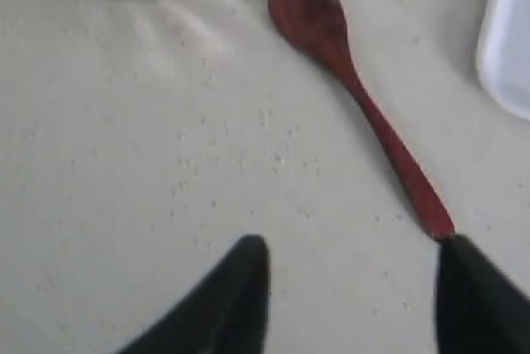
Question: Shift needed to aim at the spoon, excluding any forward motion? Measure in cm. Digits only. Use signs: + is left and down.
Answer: [2.7, 0.0]

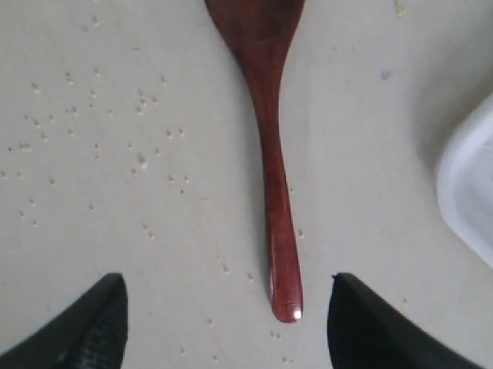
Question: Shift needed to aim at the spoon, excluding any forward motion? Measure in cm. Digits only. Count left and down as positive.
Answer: [-1.1, -7.2]

